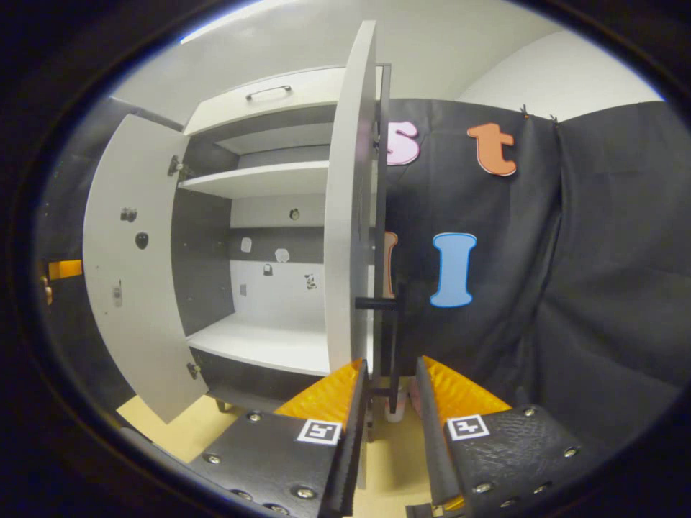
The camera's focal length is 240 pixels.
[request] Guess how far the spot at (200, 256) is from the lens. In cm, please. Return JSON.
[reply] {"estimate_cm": 47.0}
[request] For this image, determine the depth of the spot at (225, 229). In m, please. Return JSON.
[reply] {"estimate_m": 0.556}
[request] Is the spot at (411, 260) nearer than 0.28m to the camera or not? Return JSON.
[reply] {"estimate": false}
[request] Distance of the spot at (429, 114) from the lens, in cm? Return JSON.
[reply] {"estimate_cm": 65.1}
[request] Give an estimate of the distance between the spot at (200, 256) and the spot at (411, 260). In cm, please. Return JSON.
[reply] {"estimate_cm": 59.2}
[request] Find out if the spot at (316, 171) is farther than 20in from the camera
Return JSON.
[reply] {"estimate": false}
